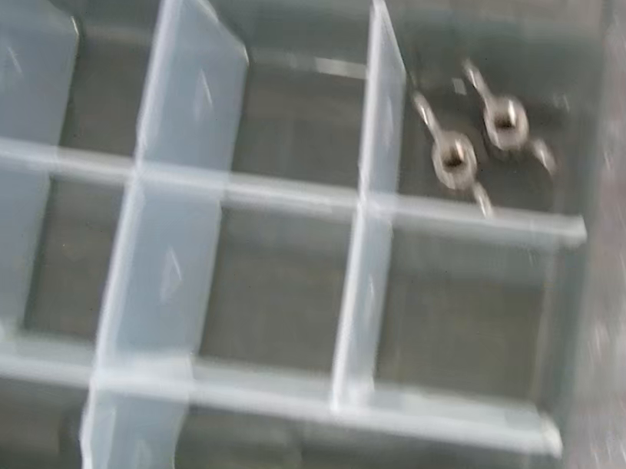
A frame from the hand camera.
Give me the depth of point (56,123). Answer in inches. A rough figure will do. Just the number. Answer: 11
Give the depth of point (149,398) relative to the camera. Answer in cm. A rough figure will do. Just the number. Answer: 21
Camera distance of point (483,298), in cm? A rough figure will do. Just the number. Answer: 21
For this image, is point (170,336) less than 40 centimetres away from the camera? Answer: yep
